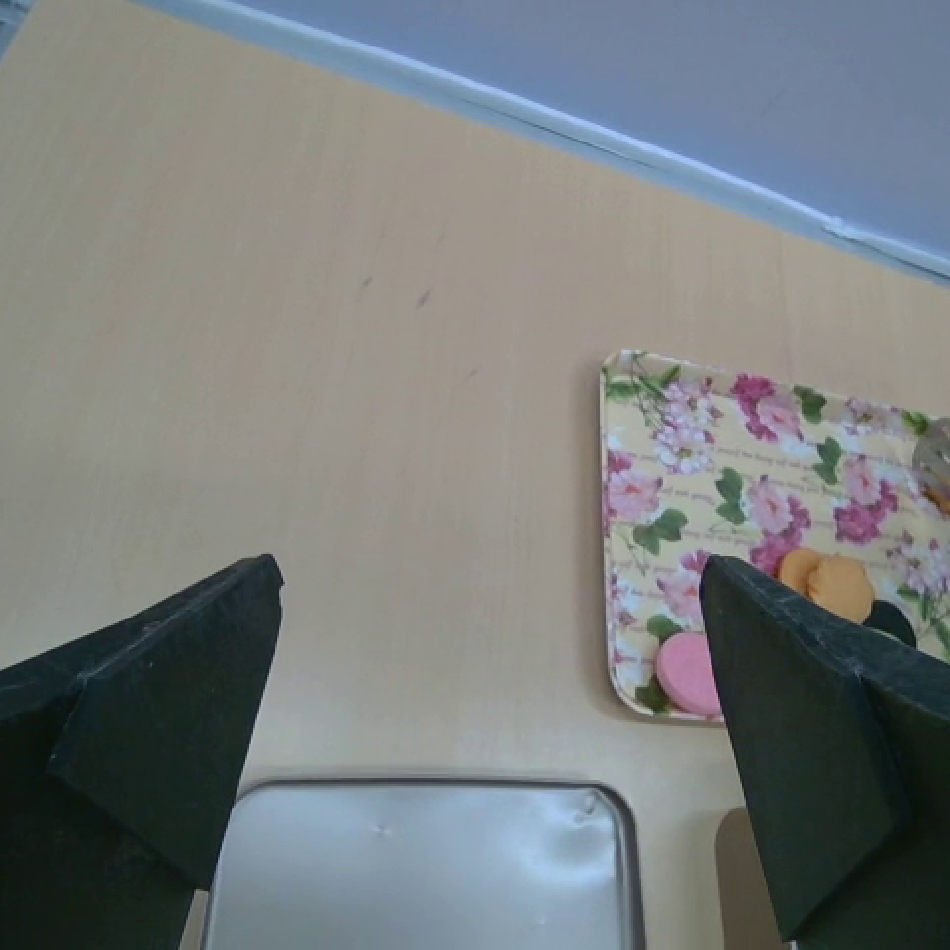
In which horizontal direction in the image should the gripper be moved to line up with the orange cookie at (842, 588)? right
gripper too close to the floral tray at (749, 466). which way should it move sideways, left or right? left
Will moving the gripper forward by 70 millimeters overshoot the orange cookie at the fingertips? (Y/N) N
